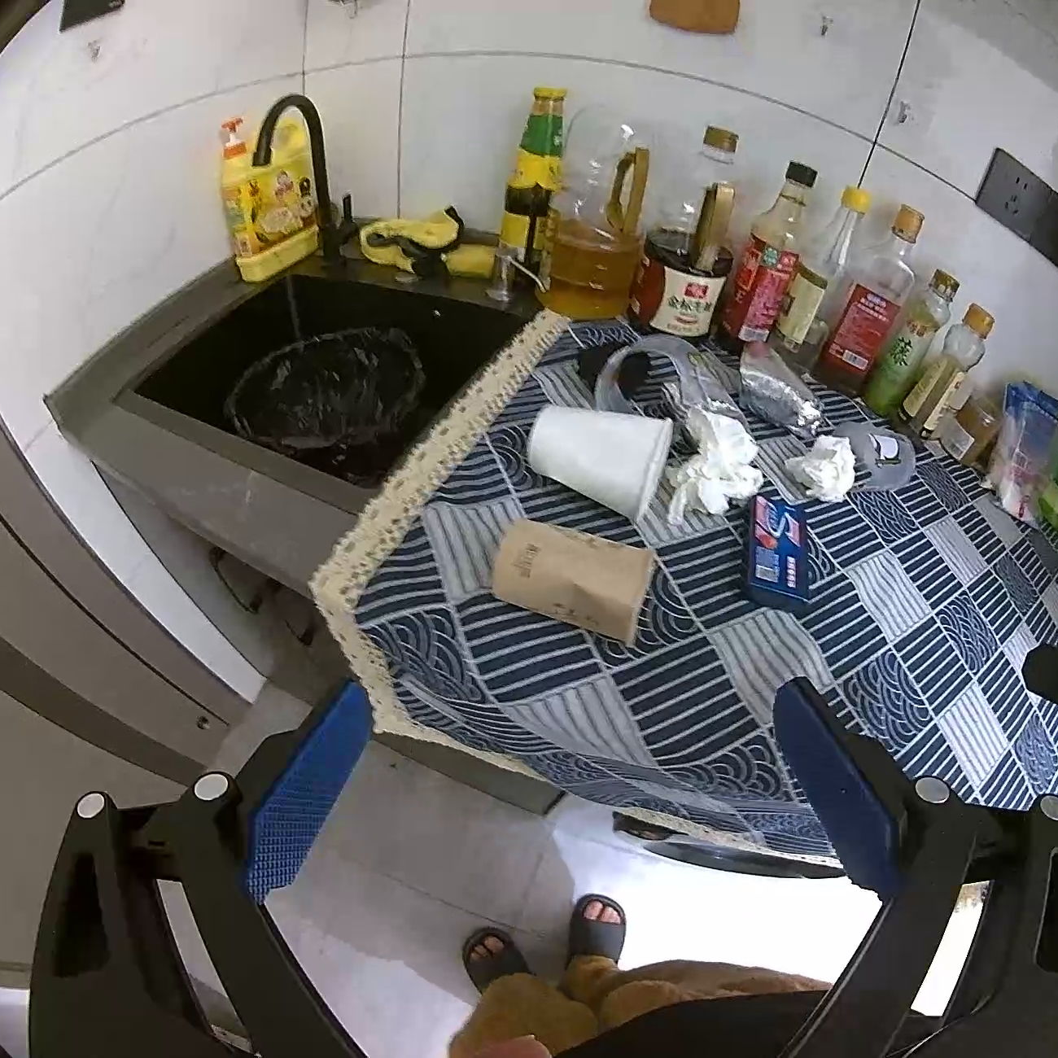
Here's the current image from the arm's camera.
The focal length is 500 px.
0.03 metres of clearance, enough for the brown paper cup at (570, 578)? No
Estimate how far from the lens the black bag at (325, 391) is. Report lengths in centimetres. Approximately 60.9 centimetres
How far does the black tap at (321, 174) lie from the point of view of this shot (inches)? Approximately 18.2 inches
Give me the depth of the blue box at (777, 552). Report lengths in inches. Approximately 13.8 inches
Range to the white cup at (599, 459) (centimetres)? Approximately 33.7 centimetres
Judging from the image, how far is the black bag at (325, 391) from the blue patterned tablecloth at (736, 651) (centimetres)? Approximately 60.5 centimetres
